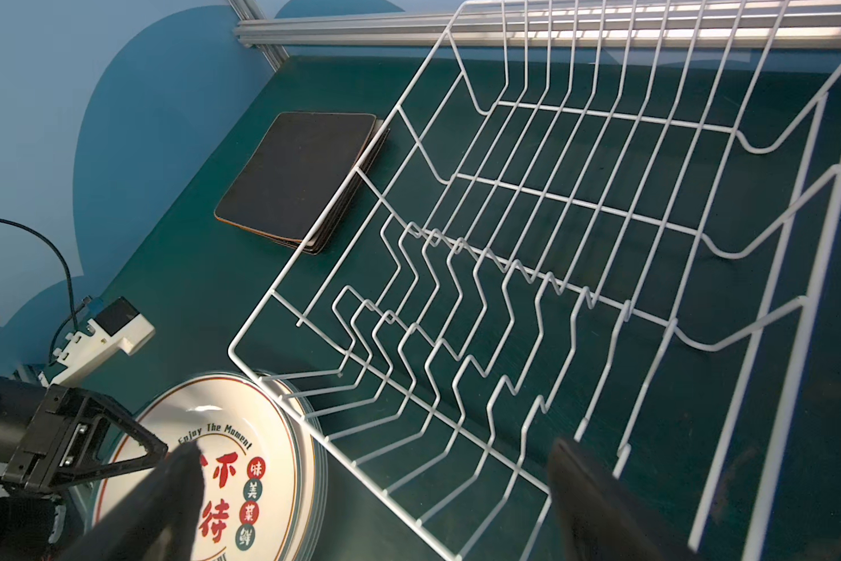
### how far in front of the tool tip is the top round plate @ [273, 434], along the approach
19.8 cm

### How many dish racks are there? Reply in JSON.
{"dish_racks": 1}

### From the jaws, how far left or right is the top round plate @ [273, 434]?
9.0 cm left

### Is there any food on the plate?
No, there's no food on it.

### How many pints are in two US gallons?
There are 16 US pints in two US gallons.

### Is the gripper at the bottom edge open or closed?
The gripper is open, with its two blurry fingers spread well apart.

